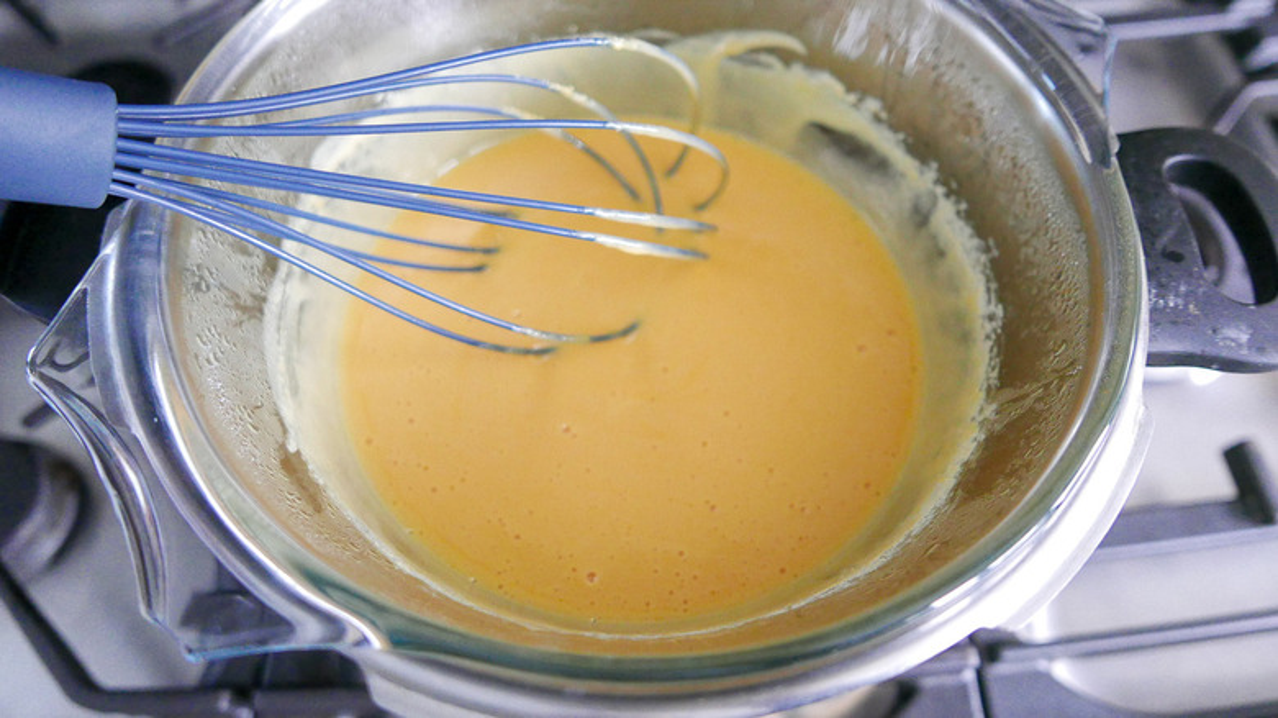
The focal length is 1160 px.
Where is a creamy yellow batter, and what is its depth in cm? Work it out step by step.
Pixel: (674, 407)
Edge pixels: (290, 451), (983, 279)
Size in pixels = sqrt((983 - 290)^2 + (451 - 279)^2) = 714 px
Physical size ≈ 16.5 cm
Distance = focal length * physical size / size in pixels = 1160 * 16.5 / 714 = 26.8 cm
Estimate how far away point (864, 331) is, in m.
0.279
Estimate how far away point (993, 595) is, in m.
0.194
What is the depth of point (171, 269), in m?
0.221
